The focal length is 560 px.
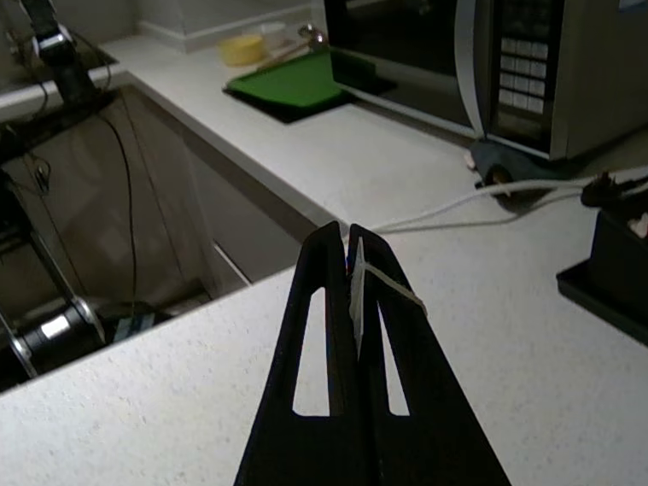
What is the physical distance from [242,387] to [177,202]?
4.284 ft

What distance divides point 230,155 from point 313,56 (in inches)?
15.50

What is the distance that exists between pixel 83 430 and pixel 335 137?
59.8 cm

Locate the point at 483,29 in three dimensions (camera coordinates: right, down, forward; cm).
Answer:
(18.2, -24.3, 65.7)

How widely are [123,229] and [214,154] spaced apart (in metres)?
0.799

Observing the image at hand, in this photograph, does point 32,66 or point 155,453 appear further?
point 32,66

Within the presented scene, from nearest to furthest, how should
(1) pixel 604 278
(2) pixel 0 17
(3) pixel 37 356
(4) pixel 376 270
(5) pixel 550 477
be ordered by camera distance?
1. (4) pixel 376 270
2. (5) pixel 550 477
3. (1) pixel 604 278
4. (3) pixel 37 356
5. (2) pixel 0 17

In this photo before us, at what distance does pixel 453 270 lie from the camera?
558 millimetres

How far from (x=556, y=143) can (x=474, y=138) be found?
17.6 cm

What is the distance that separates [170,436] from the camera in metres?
0.423

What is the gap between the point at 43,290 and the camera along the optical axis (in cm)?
159.0

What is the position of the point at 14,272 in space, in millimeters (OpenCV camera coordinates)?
(-875, 84, 1528)

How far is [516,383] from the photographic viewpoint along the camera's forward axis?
42.9 centimetres

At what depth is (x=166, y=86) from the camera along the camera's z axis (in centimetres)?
131.9

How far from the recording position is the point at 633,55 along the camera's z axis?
647 mm

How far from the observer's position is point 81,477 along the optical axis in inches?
15.84

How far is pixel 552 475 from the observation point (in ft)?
1.185

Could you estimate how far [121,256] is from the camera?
1801mm

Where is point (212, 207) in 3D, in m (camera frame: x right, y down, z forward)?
(-0.267, -0.082, 1.323)

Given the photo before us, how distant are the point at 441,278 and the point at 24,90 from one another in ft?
4.193

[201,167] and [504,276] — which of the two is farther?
[201,167]

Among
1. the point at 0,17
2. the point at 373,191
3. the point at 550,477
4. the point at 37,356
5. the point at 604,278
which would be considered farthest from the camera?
the point at 0,17
